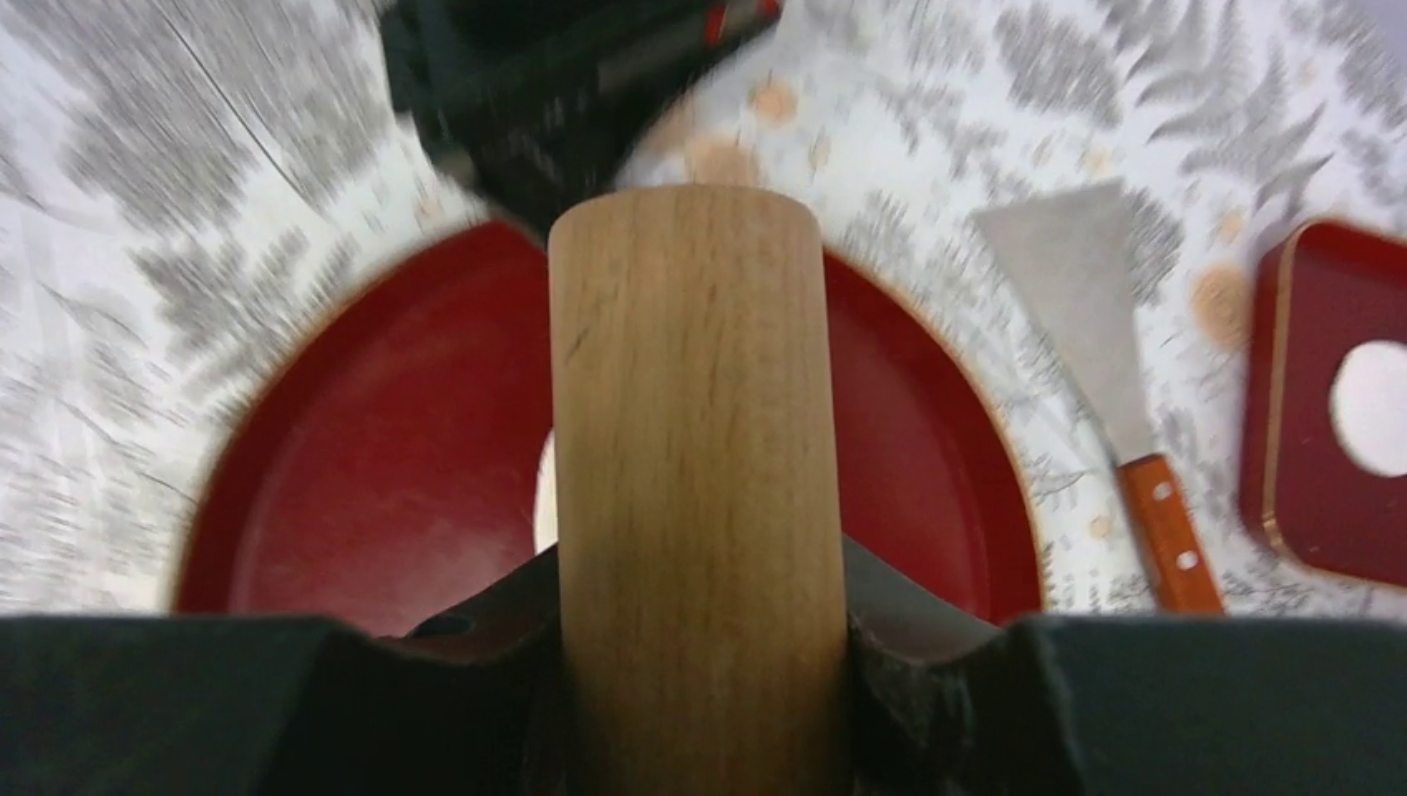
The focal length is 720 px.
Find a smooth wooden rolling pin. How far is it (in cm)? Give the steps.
Location: (691, 347)
Endpoints: (557, 499), (837, 486)
Span in the image = sqrt((837 - 557)^2 + (499 - 486)^2) = 280 px
Actual span ≈ 3.3 cm
Depth = focal length * actual span / span in the image = 720 * 3.3 / 280 = 8.5 cm
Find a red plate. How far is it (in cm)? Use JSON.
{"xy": [364, 518], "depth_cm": 25.1}
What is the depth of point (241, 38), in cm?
26.1
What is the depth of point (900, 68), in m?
0.318
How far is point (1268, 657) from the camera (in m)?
0.033
